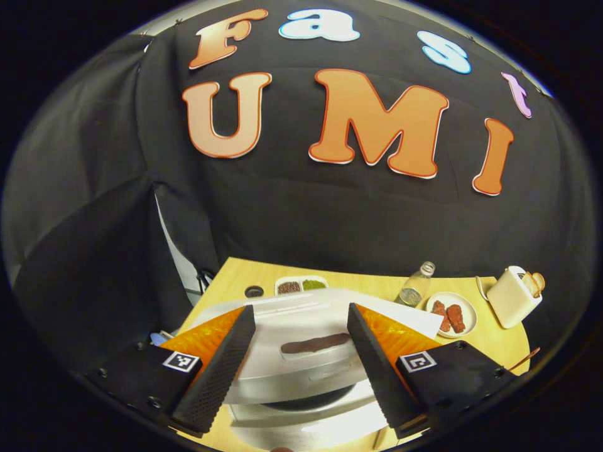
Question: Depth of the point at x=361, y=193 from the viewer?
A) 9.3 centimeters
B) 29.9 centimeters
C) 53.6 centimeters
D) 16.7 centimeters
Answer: C

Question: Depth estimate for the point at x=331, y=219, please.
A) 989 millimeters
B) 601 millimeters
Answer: B

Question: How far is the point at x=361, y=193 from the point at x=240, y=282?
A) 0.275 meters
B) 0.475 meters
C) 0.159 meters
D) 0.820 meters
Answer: B

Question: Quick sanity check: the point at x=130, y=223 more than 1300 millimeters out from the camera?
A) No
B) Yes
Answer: A

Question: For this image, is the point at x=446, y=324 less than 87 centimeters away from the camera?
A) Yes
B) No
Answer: A

